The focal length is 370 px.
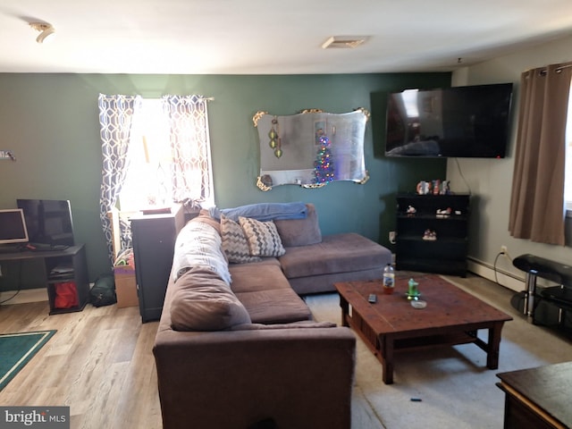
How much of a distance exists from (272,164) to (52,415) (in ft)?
9.85

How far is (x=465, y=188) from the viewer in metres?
4.43

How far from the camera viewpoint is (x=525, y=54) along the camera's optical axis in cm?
346

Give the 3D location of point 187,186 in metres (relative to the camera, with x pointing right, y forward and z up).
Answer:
(-1.08, 4.03, 0.31)

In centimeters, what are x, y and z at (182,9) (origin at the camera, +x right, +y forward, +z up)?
(-59, 211, 117)

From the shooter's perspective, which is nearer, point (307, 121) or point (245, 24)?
point (245, 24)

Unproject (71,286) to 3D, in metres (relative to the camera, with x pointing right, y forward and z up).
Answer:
(-2.09, 3.59, -0.70)

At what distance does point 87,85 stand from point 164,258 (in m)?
2.02

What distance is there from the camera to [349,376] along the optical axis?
1.69m

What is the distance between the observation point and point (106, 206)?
3.87 metres

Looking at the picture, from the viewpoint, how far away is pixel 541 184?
324 centimetres

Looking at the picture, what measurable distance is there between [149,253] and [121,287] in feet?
2.17

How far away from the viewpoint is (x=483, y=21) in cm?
256

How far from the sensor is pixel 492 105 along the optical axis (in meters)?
3.69

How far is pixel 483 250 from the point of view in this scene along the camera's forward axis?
4141 mm

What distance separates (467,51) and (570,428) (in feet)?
10.5

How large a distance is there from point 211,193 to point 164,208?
780 millimetres

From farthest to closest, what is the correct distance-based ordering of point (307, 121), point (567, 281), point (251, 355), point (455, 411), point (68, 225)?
point (307, 121), point (68, 225), point (567, 281), point (455, 411), point (251, 355)

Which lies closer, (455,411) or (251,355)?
(251,355)

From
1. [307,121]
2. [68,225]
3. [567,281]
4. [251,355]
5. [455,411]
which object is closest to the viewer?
[251,355]

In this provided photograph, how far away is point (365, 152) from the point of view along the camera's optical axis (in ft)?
14.8

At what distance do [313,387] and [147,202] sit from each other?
2.96m

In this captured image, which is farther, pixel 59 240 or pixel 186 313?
pixel 59 240
